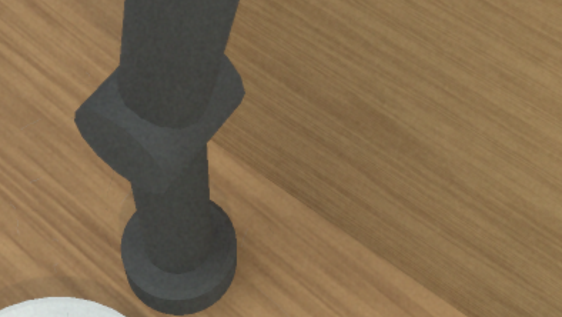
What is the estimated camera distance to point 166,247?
0.51 m

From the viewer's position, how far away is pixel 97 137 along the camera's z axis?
40.6 cm

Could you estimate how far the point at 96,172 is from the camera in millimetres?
610

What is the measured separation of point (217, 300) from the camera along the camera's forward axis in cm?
56.7

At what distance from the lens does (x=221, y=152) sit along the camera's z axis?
62.1cm

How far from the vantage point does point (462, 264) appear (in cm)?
52.7

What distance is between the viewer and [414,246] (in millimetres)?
549
